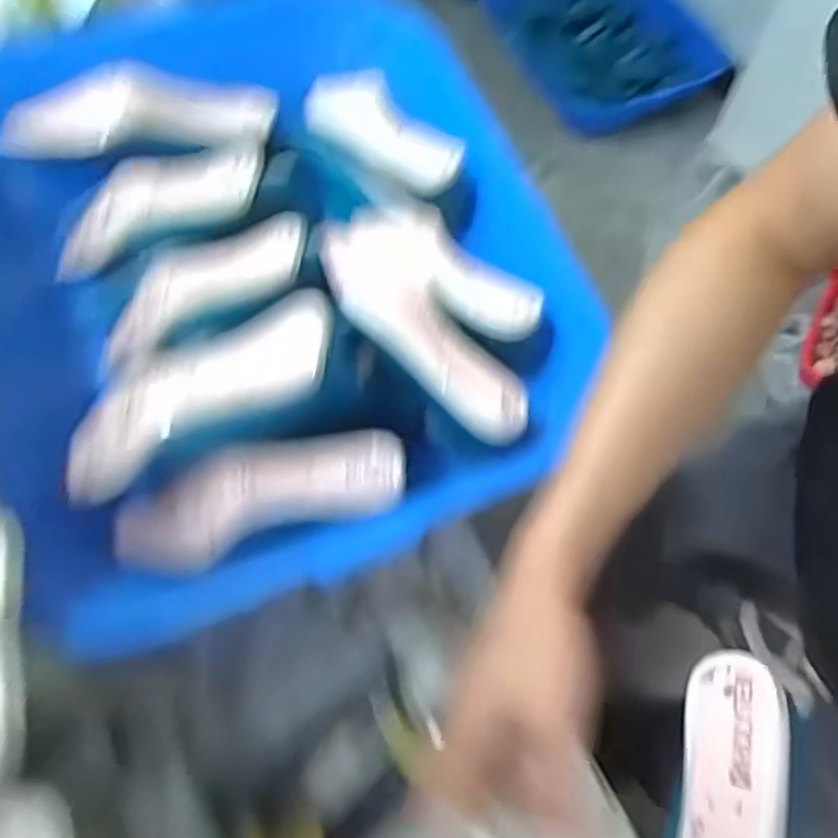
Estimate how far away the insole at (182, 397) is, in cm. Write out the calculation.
Edge pixels: (67, 465), (332, 327)
Real size: about 23.4 cm
Size in pixels = sqrt((332 - 67)^2 + (465 - 327)^2) = 299 px
Focal length: about 640 px
Distance = focal length * real size / size in pixels = 640 * 23.4 / 299 = 50.1 cm
